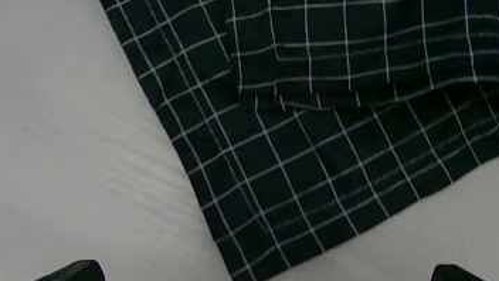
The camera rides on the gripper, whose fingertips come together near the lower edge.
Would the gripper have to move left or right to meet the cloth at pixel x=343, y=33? Right, judging by the image.
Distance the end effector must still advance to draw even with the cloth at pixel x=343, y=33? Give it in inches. Estimated 5.2 in.
